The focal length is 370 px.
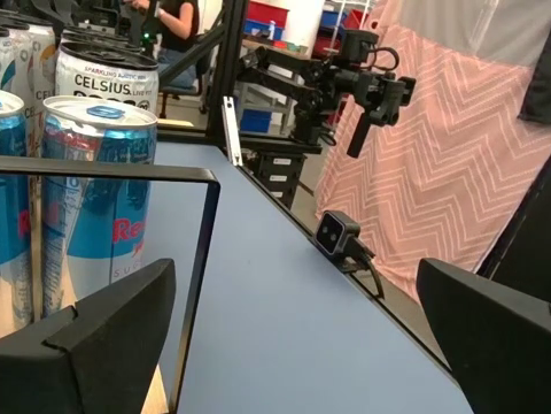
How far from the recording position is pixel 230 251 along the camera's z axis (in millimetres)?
402

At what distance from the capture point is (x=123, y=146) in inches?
6.48

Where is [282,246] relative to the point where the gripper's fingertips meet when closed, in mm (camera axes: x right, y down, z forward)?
(2, 28, 336)

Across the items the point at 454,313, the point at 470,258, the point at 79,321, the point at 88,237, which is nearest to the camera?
the point at 79,321

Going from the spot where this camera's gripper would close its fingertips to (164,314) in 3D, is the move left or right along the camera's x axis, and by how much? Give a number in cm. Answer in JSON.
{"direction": "left", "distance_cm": 3.5}

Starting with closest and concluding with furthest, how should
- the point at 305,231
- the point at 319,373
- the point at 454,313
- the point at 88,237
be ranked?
the point at 454,313
the point at 88,237
the point at 319,373
the point at 305,231

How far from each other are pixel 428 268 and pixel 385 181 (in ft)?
6.808

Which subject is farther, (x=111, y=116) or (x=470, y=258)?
(x=470, y=258)

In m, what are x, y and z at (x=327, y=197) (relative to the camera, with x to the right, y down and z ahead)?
(0.341, -0.064, 2.466)

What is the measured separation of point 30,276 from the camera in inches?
6.35

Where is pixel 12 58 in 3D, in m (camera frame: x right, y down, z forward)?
(-0.137, -0.077, 0.186)

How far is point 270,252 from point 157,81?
0.246 meters

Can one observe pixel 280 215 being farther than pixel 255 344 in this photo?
Yes

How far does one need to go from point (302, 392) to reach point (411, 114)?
1.908 meters

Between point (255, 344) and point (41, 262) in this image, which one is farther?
point (255, 344)

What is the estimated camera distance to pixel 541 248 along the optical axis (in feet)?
5.245

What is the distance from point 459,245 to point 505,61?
831 mm

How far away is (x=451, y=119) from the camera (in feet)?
5.839

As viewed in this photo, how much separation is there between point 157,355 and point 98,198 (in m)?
0.083

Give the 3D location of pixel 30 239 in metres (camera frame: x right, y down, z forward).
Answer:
(-0.107, 0.014, 0.157)

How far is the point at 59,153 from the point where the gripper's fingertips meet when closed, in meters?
0.120

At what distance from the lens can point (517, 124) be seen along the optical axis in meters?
1.580

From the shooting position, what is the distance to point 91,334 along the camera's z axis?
2.46 inches

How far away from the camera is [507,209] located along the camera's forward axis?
163.3 cm

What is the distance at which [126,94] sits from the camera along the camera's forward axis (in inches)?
8.07

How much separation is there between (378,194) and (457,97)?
0.643 meters

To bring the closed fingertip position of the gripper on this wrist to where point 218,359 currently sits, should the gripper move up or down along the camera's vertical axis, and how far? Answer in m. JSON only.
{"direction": "down", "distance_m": 0.092}
